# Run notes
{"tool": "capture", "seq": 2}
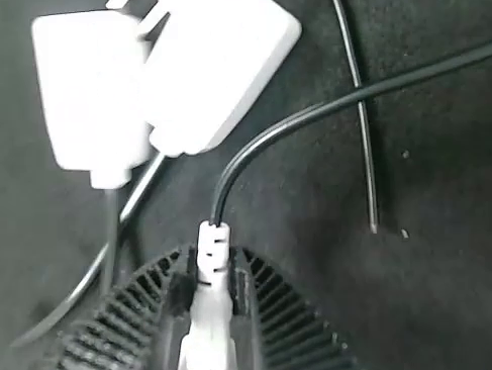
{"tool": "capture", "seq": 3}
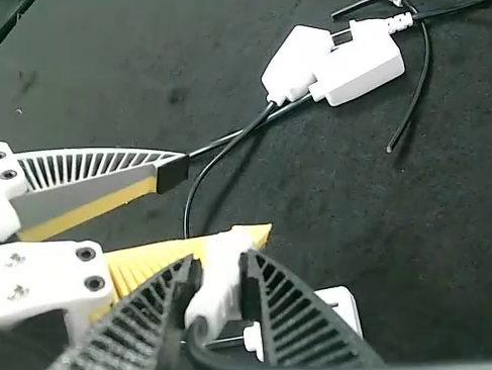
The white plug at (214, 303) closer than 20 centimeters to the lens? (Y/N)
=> Y
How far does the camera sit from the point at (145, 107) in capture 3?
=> That's 37.0 centimeters.
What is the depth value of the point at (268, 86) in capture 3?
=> Depth: 31.4 centimeters.
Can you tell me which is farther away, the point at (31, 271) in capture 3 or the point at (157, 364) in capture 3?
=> The point at (31, 271) in capture 3, I'd say.
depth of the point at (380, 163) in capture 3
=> I'd say 26.2 centimeters.
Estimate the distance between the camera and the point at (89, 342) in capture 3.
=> 9.3 centimeters or so.
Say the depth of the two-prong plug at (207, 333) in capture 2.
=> It's about 12.4 centimeters away.
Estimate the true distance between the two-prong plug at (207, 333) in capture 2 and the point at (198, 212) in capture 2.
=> About 5.5 centimeters.
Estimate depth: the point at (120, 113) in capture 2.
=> It's roughly 15.2 centimeters from the lens.
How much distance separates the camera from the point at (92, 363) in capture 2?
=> Depth: 8.6 centimeters.
